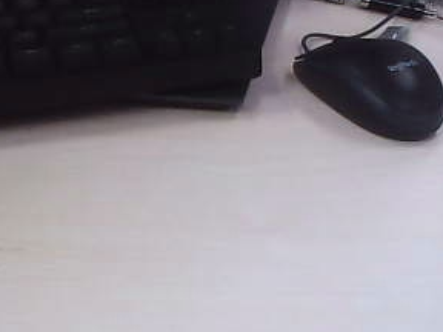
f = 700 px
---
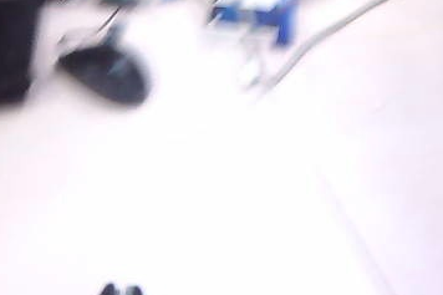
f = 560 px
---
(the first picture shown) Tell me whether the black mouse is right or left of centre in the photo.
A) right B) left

A

